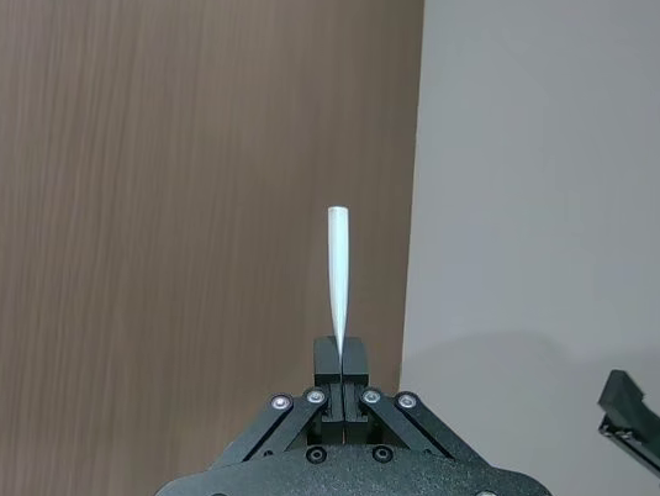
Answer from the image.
What depth does the camera see the point at 132,464 at? Answer: 34.4 cm
Judging by depth only, is the point at 243,66 nearer to the viewer than the point at 186,73? Return a boolean. Answer: false
From the point at 132,464, how far is the point at 649,485? Answer: 65.6 cm
Need depth of the point at 649,485 from the camera. Answer: 64.2 cm
Is the point at 292,24 more in the foreground than the point at 1,426? Return a boolean. Answer: false
What is the distance between the camera and the point at 216,283? Answer: 41.7 cm
What's the 3D distance the point at 216,283 to the point at 186,73? Answer: 17.3 cm
Length of the straight line joining the point at 1,426 and the point at 243,66? Answer: 33.2 cm
